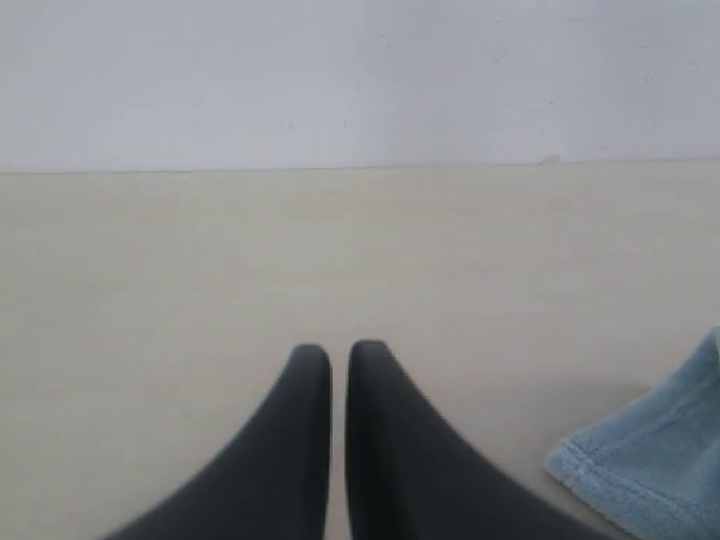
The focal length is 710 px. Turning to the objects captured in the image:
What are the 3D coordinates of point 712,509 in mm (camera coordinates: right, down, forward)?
(165, 112, 347)

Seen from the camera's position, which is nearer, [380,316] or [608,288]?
[380,316]

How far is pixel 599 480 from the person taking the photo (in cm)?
37.5

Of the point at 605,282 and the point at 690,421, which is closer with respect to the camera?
the point at 690,421

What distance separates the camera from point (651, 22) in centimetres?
68.0

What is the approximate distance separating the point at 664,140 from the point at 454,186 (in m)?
0.246

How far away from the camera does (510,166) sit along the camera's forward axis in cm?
73.4

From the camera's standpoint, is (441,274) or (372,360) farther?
(441,274)

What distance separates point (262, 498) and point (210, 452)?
32.0 centimetres

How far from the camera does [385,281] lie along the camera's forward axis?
0.529 m

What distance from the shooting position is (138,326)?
1.526ft

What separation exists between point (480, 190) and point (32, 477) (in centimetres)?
46.1

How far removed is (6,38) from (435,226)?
394mm

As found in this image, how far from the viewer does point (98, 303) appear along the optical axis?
485mm

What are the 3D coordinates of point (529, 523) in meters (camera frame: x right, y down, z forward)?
(0.015, 0.023, 0.066)

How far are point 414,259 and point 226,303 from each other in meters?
0.154

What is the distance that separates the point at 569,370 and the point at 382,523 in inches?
15.78

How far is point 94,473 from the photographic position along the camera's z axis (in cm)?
36.1

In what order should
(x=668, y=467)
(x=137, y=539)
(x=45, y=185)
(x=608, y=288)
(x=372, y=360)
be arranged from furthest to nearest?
(x=45, y=185), (x=608, y=288), (x=668, y=467), (x=372, y=360), (x=137, y=539)

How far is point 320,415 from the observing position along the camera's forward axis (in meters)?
0.091

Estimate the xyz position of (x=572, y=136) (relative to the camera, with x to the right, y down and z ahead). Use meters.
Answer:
(0.218, -0.138, 0.733)

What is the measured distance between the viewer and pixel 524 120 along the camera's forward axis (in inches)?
28.07

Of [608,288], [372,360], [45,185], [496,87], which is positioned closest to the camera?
[372,360]
